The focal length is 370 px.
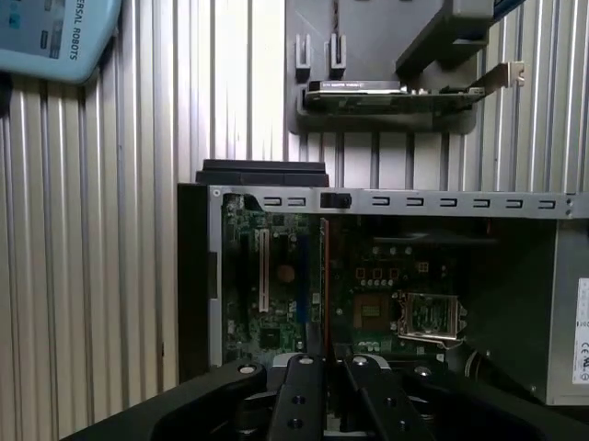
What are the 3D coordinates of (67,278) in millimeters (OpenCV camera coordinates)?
(-252, 60, 400)

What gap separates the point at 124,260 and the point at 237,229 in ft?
0.436

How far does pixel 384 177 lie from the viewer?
402 mm

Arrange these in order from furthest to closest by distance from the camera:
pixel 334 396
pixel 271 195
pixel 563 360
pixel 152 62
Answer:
1. pixel 152 62
2. pixel 563 360
3. pixel 271 195
4. pixel 334 396

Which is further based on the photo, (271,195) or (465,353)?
(465,353)

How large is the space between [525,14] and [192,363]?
1.578ft

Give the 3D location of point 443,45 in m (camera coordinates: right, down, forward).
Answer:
(0.127, -0.154, 0.310)

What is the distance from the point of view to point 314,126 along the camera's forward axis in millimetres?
390

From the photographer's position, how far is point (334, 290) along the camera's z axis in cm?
39.1

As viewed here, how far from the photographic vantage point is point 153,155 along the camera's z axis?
15.39 inches

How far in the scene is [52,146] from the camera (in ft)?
1.272

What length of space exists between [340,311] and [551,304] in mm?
195

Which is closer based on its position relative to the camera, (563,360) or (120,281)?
(563,360)

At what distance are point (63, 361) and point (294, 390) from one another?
422mm

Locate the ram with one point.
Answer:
(325, 275)

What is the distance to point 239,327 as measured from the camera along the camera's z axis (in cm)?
39.3

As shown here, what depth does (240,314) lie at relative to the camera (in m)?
0.391

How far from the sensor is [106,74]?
38.4 centimetres
